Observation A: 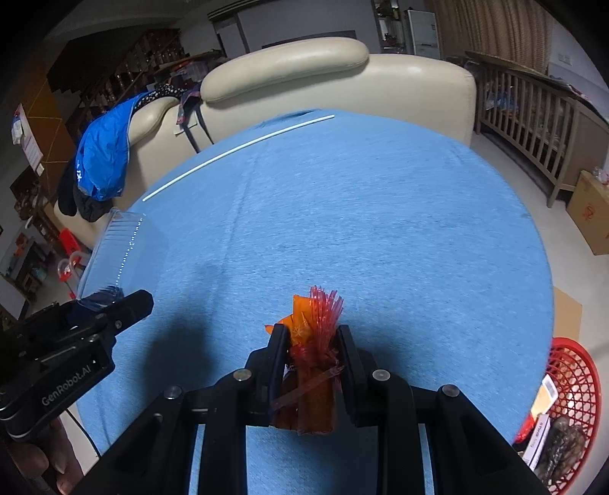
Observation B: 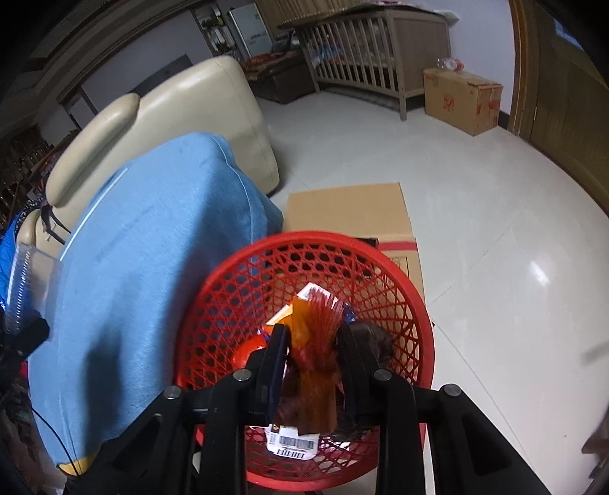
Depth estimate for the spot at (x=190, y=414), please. Approximately 2.4 inches
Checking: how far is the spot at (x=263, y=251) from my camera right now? Approximately 10.0 inches
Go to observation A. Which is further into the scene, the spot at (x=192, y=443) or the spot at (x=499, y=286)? The spot at (x=499, y=286)
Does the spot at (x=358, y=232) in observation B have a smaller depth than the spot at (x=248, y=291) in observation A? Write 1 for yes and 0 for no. 0
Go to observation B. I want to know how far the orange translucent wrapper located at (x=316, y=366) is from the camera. Approximately 3.8 inches
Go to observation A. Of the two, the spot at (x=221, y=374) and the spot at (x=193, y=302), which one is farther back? The spot at (x=193, y=302)
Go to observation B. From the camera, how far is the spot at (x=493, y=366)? Approximately 20.8 inches
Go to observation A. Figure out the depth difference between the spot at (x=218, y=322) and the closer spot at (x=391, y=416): Approximately 6.7 inches
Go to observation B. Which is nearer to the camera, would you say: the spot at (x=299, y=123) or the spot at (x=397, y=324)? The spot at (x=397, y=324)
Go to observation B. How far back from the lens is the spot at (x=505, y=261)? Approximately 26.8 inches
